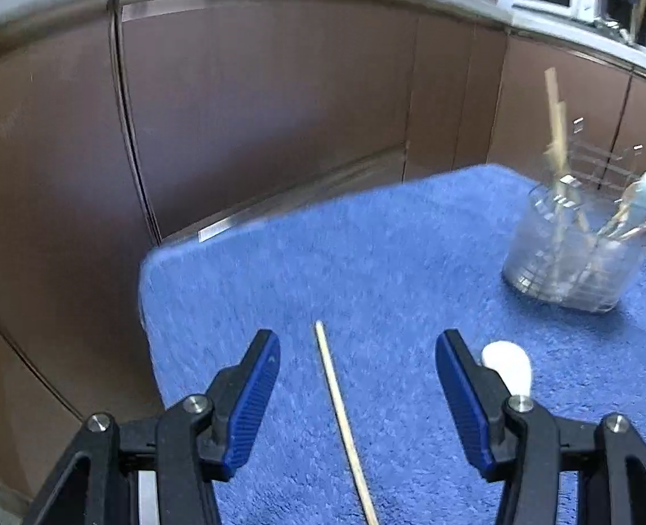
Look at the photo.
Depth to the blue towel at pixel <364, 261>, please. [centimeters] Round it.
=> The camera is 35 cm from the blue towel at pixel <364, 261>.
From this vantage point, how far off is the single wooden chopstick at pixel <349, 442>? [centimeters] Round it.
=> Estimated at 20 cm.
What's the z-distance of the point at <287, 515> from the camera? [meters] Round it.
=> The depth is 0.17 m.
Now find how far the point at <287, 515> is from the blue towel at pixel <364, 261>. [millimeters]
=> Around 247 mm, point to point.
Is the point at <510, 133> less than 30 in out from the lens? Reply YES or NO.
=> NO
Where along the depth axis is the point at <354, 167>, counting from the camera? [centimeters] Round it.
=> The depth is 64 cm.
